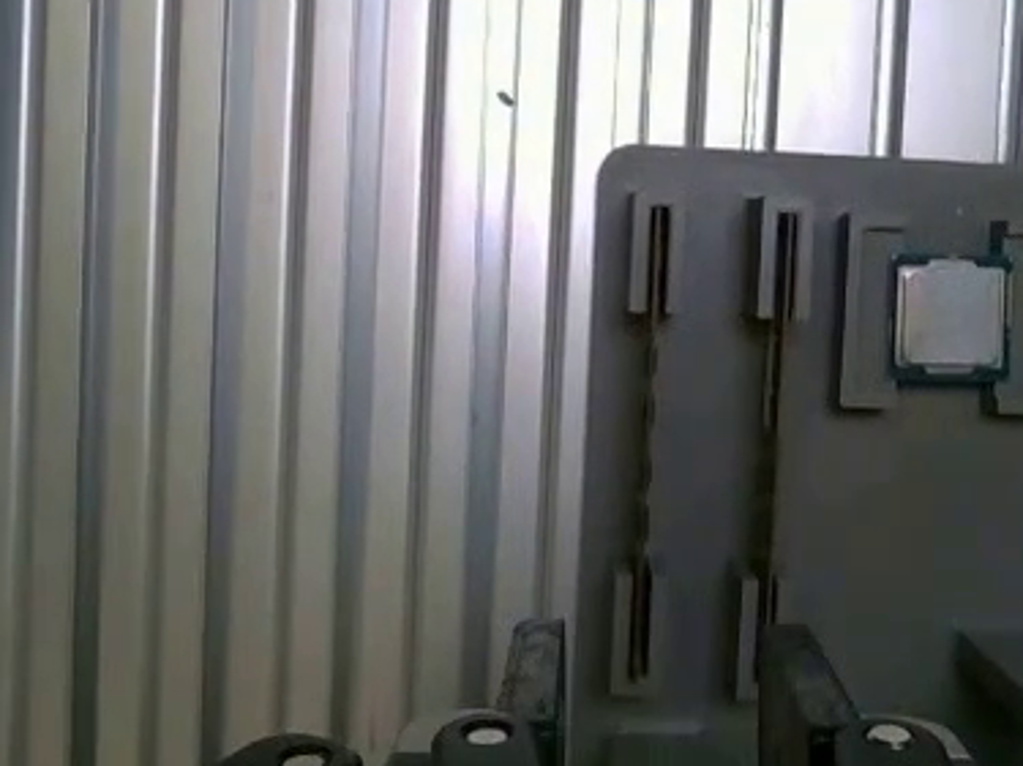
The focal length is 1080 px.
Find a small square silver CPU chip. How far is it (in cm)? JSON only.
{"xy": [950, 301], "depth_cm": 31.4}
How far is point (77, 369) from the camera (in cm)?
32.4
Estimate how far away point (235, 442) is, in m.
0.33
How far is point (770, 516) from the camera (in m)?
0.33
